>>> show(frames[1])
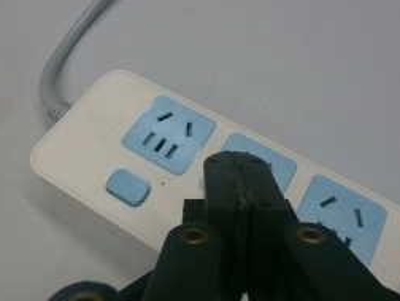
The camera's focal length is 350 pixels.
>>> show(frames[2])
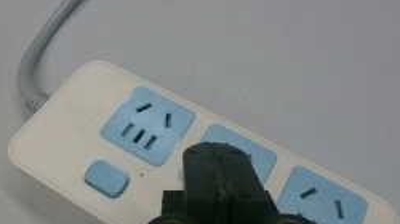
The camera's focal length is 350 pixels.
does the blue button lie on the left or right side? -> Left
